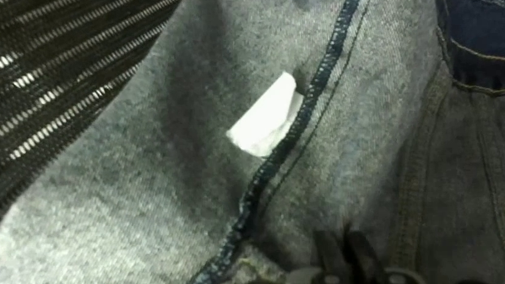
In reality, the white tag at pixel column 258, row 132 is 0.018 m wide.
End to end, the white tag at pixel column 258, row 132 spans about 0.033 m.
As the crow flies, the white tag at pixel column 258, row 132 to the denim jacket at pixel column 443, row 156 is 0.128 m.
